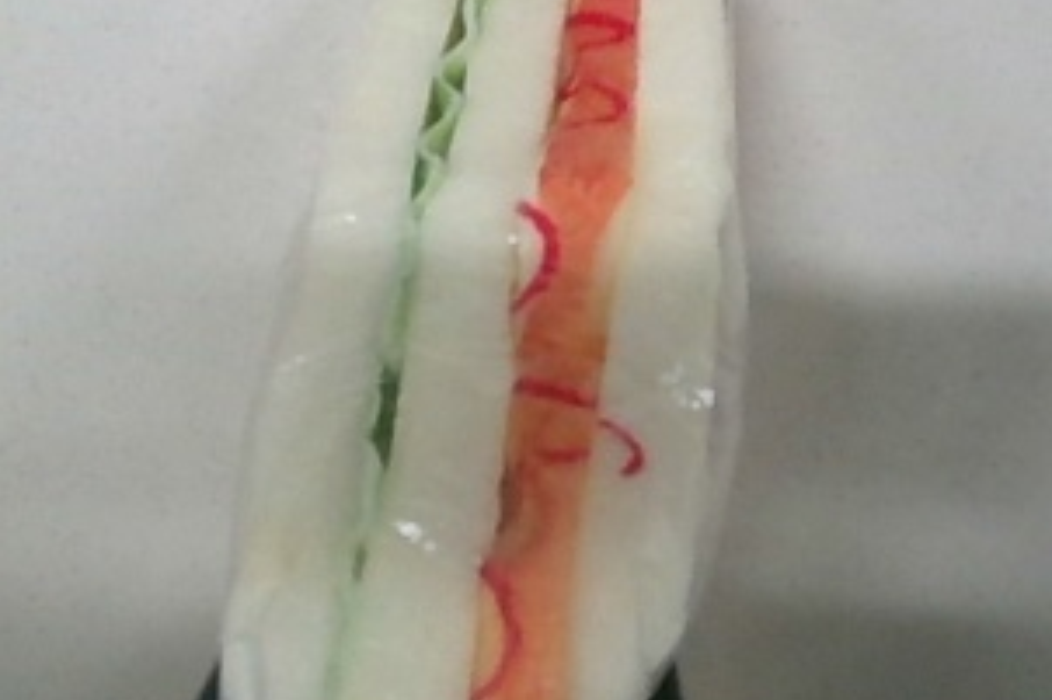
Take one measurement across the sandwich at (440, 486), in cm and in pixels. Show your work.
Real size ≈ 5.1 cm
Opposite edges: (250, 459), (712, 525)
Apparent size = √((712 − 250)² + (525 − 459)²) = 467 px
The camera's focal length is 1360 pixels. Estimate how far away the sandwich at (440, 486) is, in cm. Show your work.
Depth = focal length × real size / apparent size = 1360 × 5.1 / 467 = 14.9 cm
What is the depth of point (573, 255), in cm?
15.8
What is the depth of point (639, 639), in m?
0.136
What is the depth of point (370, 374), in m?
0.152
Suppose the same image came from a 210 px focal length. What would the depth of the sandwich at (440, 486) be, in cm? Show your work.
Depth = focal length × real size / apparent size = 210 × 5.1 / 467 = 2.3 cm
